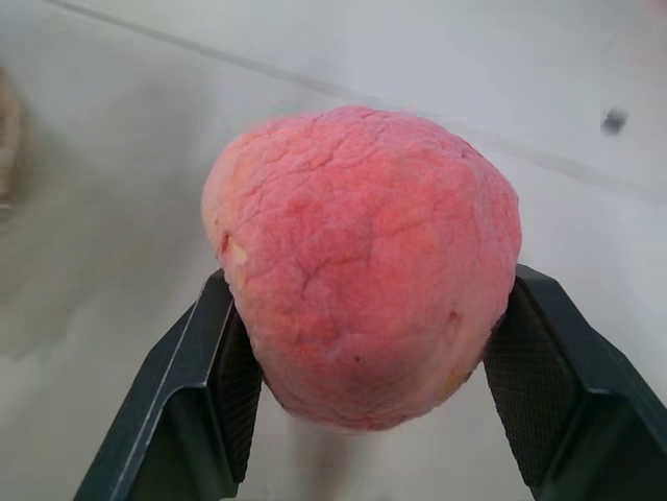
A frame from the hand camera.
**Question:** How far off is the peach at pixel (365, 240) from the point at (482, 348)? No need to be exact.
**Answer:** approximately 29 mm

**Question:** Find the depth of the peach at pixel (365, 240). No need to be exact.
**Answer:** approximately 59 mm

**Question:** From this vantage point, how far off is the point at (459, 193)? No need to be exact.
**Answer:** approximately 66 mm

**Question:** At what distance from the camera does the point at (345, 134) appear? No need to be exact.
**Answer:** approximately 70 mm

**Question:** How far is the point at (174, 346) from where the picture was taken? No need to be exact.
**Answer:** approximately 63 mm

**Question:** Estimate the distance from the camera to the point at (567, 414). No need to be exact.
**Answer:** approximately 61 mm

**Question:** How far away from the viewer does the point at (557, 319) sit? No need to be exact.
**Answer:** approximately 65 mm

